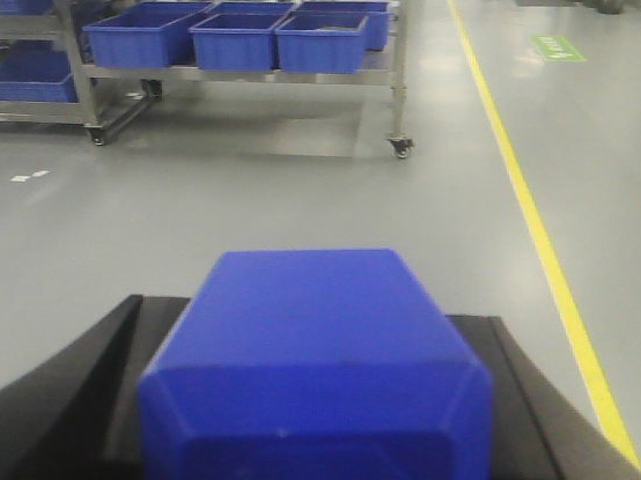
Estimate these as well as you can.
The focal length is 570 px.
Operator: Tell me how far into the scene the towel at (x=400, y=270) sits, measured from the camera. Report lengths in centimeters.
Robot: I can't tell, because I don't see any towel.
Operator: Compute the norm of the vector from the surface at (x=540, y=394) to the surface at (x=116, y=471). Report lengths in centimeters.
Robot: 6.3 cm or so.
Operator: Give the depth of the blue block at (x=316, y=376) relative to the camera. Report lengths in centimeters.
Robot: I'd say 7.2 cm.
